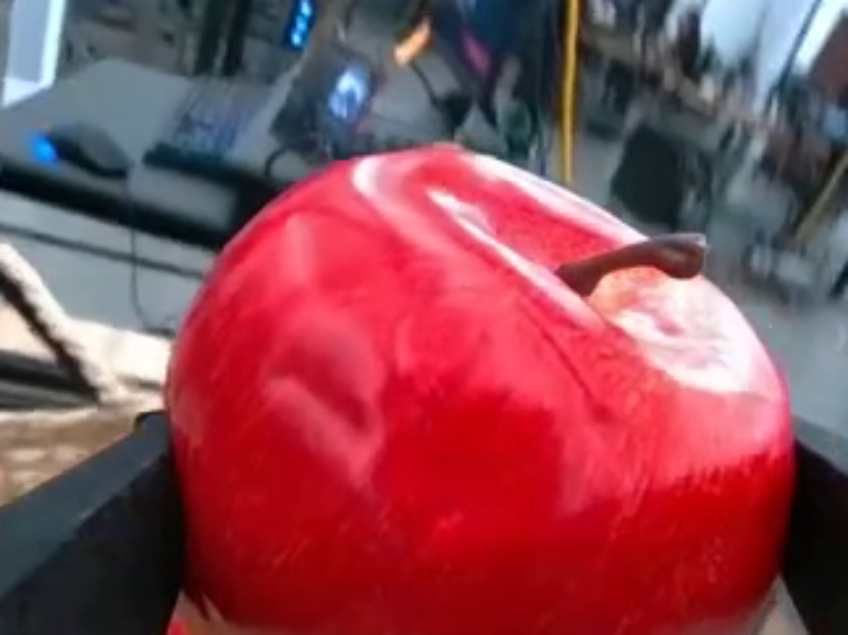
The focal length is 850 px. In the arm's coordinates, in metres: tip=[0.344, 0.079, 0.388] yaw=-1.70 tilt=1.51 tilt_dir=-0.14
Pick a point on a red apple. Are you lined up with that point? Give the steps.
Red apple: pixel (484, 442)
Where the gripper would land if it went straight down: (488, 448)
Gap right in the picture ~ -0.008 m
Gap up in the picture ~ -0.026 m
Picture right, in the arm's axes = (cos(yaw), sin(yaw)) = (cos(-1.70), sin(-1.70)) = (-0.129, -0.992)
Picture up, in the arm's axes = (-sin(yaw), cos(yaw)) = (0.992, -0.129)
Move = gap right * picture right + gap up * picture up = -0.008 * (-0.129, -0.992) + (-0.026) * (0.992, -0.129) = (-0.025, 0.011) m
Goal = tip + move = (0.344, 0.079) + (-0.025, 0.011) = (0.319, 0.090) m
Length of the move = sqrt((-0.025)**2 + 0.011**2) = 0.027 m
Lined up (within 0.02 m)? 0.027 >= 0.02, so no
